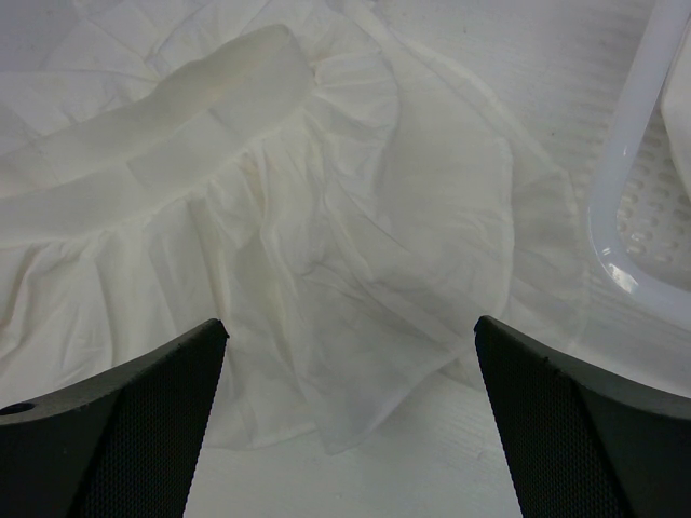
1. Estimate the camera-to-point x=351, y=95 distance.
219 mm
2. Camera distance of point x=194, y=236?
240 mm
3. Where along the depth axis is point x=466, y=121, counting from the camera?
282 mm
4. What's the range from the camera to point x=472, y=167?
280 mm
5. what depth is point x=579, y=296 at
266 mm
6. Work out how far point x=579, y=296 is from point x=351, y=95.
185 mm
